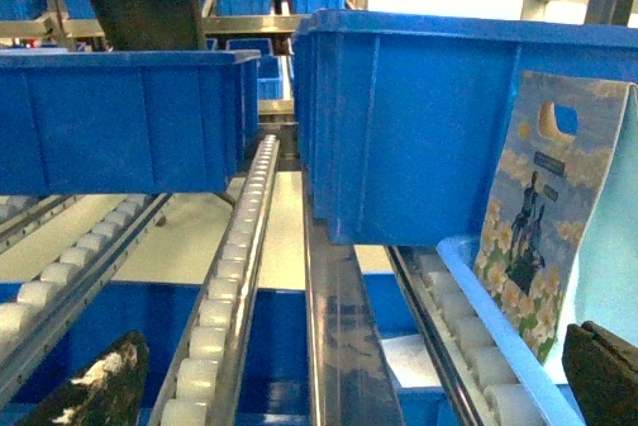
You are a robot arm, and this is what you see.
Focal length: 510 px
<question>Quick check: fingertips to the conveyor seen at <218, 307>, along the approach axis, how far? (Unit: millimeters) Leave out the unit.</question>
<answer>219</answer>
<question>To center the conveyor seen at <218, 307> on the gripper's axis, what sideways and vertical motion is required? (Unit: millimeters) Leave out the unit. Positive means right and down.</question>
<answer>-81, 171</answer>
